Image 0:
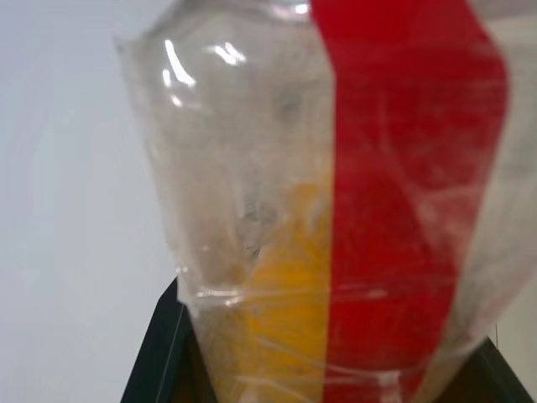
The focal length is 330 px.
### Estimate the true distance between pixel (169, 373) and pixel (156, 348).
Estimated: 0.006 meters.

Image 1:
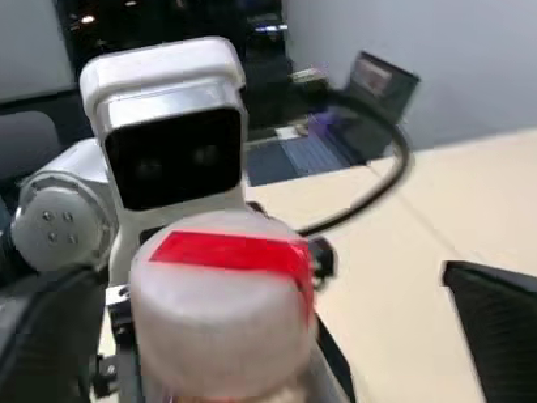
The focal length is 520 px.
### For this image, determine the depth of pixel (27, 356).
About 0.067 meters from the camera.

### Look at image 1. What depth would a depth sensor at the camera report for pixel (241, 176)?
Approximately 0.167 meters.

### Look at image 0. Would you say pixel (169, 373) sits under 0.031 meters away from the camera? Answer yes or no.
no

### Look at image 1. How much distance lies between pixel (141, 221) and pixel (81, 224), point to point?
Estimated: 0.102 meters.

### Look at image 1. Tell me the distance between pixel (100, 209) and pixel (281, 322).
The distance is about 0.185 meters.

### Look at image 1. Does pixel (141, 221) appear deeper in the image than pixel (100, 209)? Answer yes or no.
no

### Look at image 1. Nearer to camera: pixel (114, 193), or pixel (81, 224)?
It's pixel (114, 193).

